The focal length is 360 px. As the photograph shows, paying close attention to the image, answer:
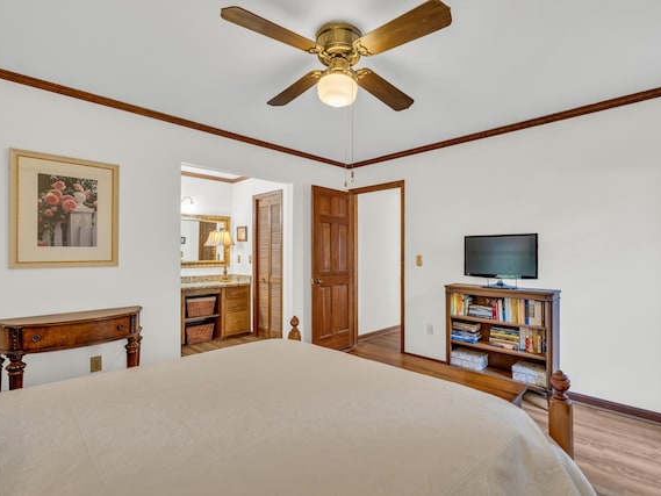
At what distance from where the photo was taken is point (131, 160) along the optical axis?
2995 mm

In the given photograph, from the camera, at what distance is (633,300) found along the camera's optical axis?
2700mm

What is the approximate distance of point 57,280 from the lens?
2662 millimetres

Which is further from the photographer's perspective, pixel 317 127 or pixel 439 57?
pixel 317 127

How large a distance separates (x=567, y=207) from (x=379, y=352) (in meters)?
2.18

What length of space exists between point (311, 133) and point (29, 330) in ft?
8.90

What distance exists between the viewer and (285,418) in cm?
123

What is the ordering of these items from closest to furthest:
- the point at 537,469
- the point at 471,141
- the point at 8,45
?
1. the point at 537,469
2. the point at 8,45
3. the point at 471,141

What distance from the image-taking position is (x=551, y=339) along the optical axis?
2843mm

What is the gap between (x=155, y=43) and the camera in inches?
83.4

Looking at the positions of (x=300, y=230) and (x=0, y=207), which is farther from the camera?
(x=300, y=230)

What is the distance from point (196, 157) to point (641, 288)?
3.86 metres

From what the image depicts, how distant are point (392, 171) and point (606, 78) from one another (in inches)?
89.9

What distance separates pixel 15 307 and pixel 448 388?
9.31ft

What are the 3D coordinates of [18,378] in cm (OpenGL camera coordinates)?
(-194, -81, -228)

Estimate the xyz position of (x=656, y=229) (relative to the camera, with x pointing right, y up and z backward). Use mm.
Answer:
(2442, 140, -2616)

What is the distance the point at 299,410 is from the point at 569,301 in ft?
9.05

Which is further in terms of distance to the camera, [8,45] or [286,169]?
[286,169]

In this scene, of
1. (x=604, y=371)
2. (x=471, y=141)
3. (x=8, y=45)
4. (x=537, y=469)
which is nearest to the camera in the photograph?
(x=537, y=469)

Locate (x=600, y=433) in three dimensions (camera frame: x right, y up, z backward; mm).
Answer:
(1884, -1298, -2454)

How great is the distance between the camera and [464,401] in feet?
4.53

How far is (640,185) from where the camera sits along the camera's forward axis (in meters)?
2.70

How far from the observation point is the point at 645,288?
8.70 feet
